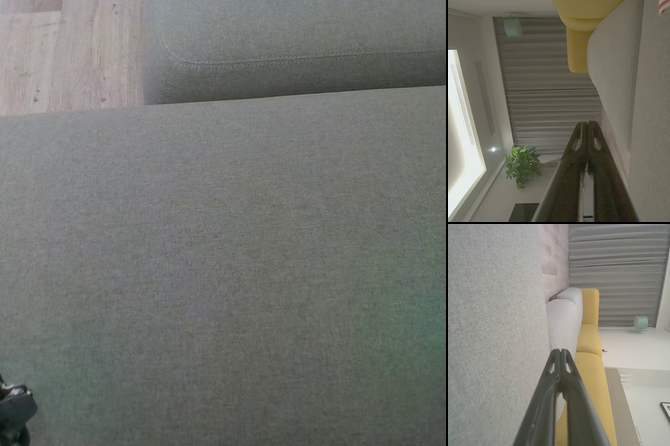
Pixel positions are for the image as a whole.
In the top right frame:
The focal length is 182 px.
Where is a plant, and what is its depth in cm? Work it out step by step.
Location: (522, 165)
Edges: (521, 147), (524, 188)
Size in pixels = √((524 - 521)² + (188 - 147)²) = 41 px
Real size ≈ 77.3 cm
Distance = focal length · real size / size in pixels = 182 · 77.3 / 41 = 343.1 cm
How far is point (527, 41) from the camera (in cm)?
346.3
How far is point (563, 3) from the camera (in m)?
0.902
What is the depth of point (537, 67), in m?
3.632
